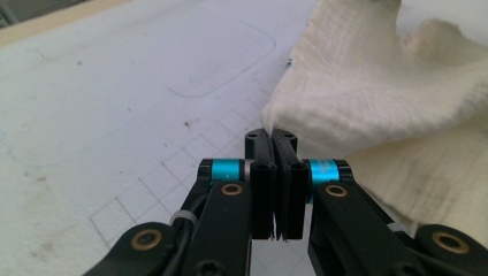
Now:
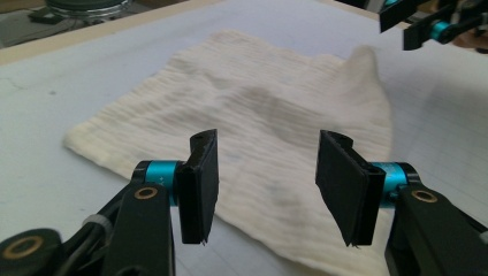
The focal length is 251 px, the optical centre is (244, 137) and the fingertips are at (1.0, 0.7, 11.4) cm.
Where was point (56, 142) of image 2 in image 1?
[88, 110]
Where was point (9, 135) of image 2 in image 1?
[45, 104]
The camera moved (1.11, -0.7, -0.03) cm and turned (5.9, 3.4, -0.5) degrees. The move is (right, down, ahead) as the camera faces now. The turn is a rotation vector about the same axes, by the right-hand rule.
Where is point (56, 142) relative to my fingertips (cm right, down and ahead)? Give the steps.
Same point in image 1: (88, 110)
Lens distortion: small
Without the rotation = (88, 110) rotated by (-5.9, -3.4, 0.5) degrees = (68, 134)
Disparity in x = 68 - 56 = 12 px
Pixels from centre = 68 - 244 = -176 px
Depth = (focal length * move right - pixels from centre * move ahead) / disparity = (251 * 1.11 - (-176) * (-0.03)) / 12 = (278.61 - 5.28) / 12 = 273.33 / 12 = 22.8 cm
Right of the camera = (x - centre x) * depth / focal length = (56 - 244) * 22.8 / 251 = -17.1 cm
Down from the camera = (y - centre y) * depth / focal length = (142 - 137) * 22.8 / 251 = 0.5 cm
From the fingertips = (right, down, depth) - fingertips = (-17.1, 0.5, 22.8) - (1.0, 0.7, 11.4) = (-18.1, -0.2, 11.4) cm
Between the fingers? no
